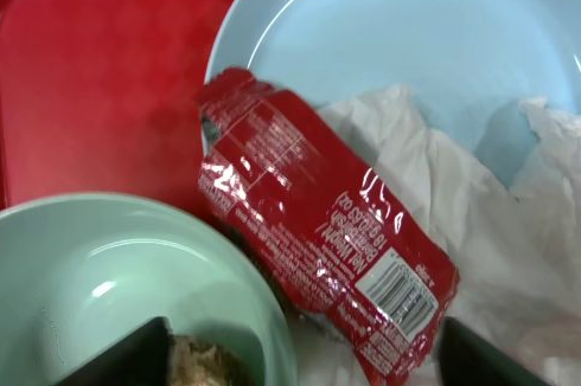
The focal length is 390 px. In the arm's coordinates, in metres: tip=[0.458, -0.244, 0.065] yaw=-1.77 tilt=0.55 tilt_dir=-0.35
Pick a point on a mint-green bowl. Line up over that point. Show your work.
Mint-green bowl: at (78, 264)
Where the gripper would land: (296, 314)
Offset right in the image: about -0.079 m
Offset up in the image: about 0.014 m
Image right, in the arm's axes = (cos(yaw), sin(yaw)) = (cos(-1.77), sin(-1.77)) = (-0.198, -0.980)
Image up, in the arm's axes = (-sin(yaw), cos(yaw)) = (0.980, -0.198)
Move = offset right * image right + offset up * image up = -0.079 * (-0.198, -0.980) + 0.014 * (0.980, -0.198) = (0.029, 0.075) m
Target = tip + move = (0.458, -0.244) + (0.029, 0.075) = (0.487, -0.169) m
Length of the move = sqrt(0.029^2 + 0.075^2) = 0.080 m
Already lined up (within 0.02 m)? 0.080 >= 0.02, so no
